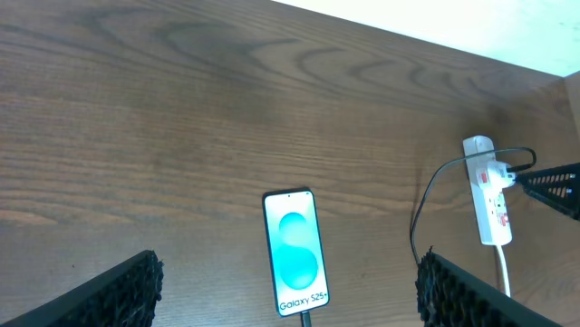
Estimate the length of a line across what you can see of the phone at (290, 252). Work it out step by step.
Actual span ≈ 7.2 cm
Endpoints: (270, 255), (320, 248)
Span in the image = √((320 − 270)² + (255 − 248)²) = 50 px
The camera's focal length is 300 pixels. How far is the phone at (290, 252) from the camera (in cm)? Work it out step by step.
Depth = focal length × actual span / span in the image = 300 × 7.2 / 50 = 43.2 cm
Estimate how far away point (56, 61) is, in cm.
34.4
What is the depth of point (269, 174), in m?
0.416
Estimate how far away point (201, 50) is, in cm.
41.7
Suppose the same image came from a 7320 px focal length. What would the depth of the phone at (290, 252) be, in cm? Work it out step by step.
Depth = focal length × actual span / span in the image = 7320 × 7.2 / 50 = 1054.1 cm
